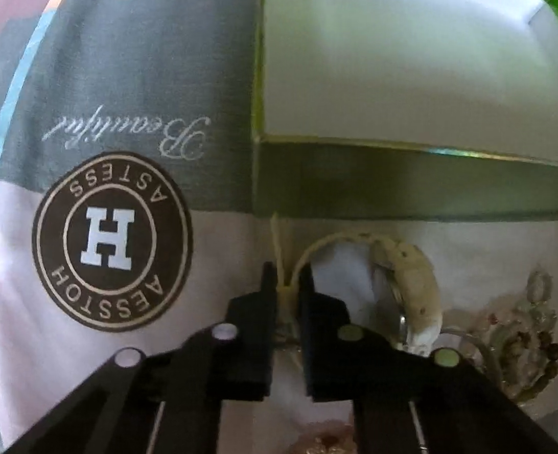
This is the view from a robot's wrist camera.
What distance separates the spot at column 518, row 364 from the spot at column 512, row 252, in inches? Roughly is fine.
3 inches
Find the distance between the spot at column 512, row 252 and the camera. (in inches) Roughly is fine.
6 inches
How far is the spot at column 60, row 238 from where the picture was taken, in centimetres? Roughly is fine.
12 centimetres
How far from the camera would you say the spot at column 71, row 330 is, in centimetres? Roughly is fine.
12 centimetres
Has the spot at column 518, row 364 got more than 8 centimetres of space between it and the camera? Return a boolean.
true
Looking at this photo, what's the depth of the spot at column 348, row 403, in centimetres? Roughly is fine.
12 centimetres
